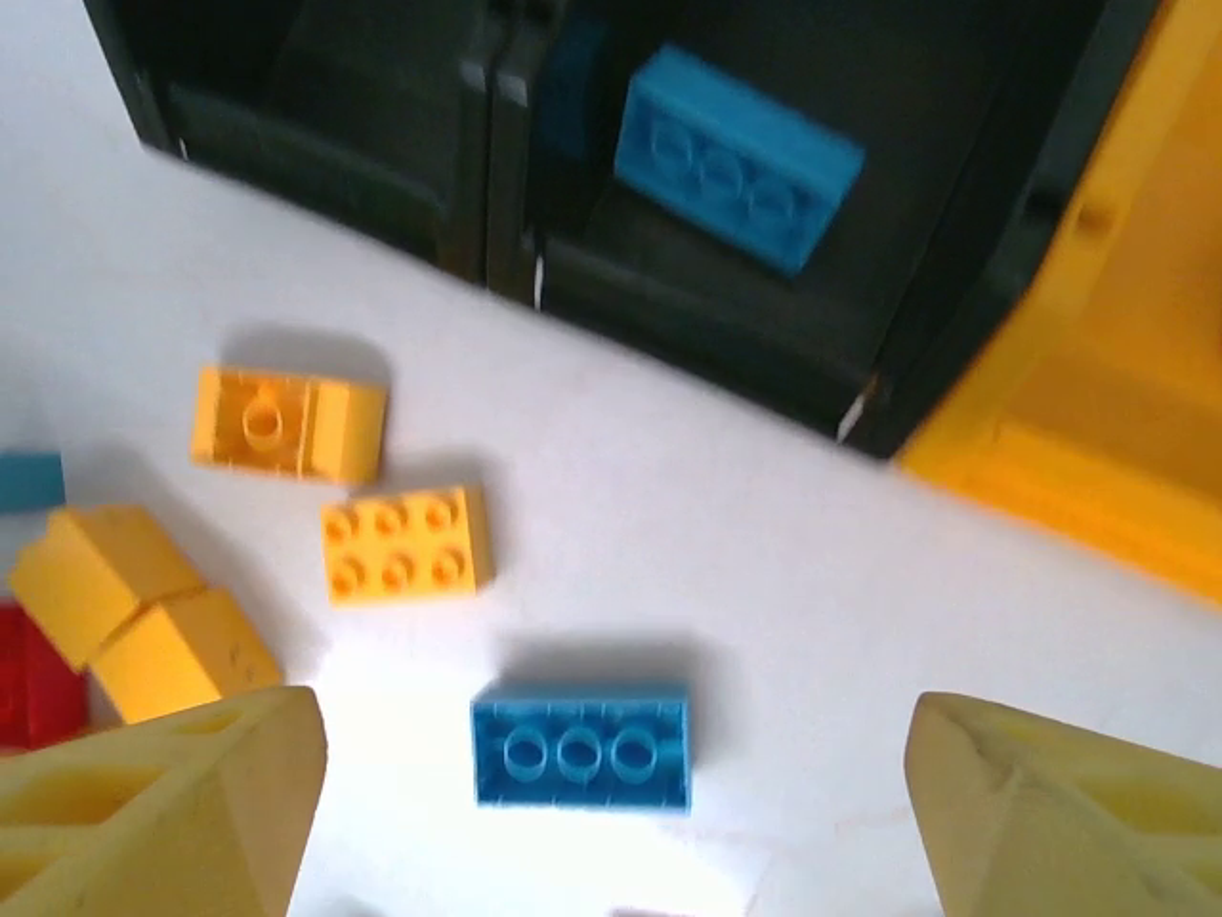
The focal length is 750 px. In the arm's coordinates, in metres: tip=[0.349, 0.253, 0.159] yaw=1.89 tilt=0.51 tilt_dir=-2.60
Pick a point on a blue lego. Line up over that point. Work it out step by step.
Blue lego: at (581, 749)
Where the gripper would land: (671, 578)
Error right in the image ~ -0.025 m
Error up in the image ~ -0.048 m
Image right, in the arm's axes = (cos(yaw), sin(yaw)) = (cos(1.89), sin(1.89)) = (-0.314, 0.949)
Image up, in the arm's axes = (-sin(yaw), cos(yaw)) = (-0.949, -0.314)
Move = error right * image right + error up * image up = -0.025 * (-0.314, 0.949) + (-0.048) * (-0.949, -0.314) = (0.053, -0.009) m
Target = tip + move = (0.349, 0.253) + (0.053, -0.009) = (0.402, 0.244) m
Length of the move = sqrt(0.053**2 + (-0.009)**2) = 0.054 m
Already lined up (within 0.02 m)? 0.054 >= 0.02, so no
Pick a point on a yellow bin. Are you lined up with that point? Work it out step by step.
Yellow bin: at (1119, 365)
Where the gripper would land: (671, 578)
Error right in the image ~ 0.129 m
Error up in the image ~ 0.064 m
Image right, in the arm's axes = (cos(yaw), sin(yaw)) = (cos(1.89), sin(1.89)) = (-0.314, 0.949)
Image up, in the arm's axes = (-sin(yaw), cos(yaw)) = (-0.949, -0.314)
Move = error right * image right + error up * image up = 0.129 * (-0.314, 0.949) + 0.064 * (-0.949, -0.314) = (-0.101, 0.102) m
Target = tip + move = (0.349, 0.253) + (-0.101, 0.102) = (0.248, 0.355) m
Length of the move = sqrt((-0.101)**2 + 0.102**2) = 0.144 m
Lined up (within 0.02 m)? 0.144 >= 0.02, so no
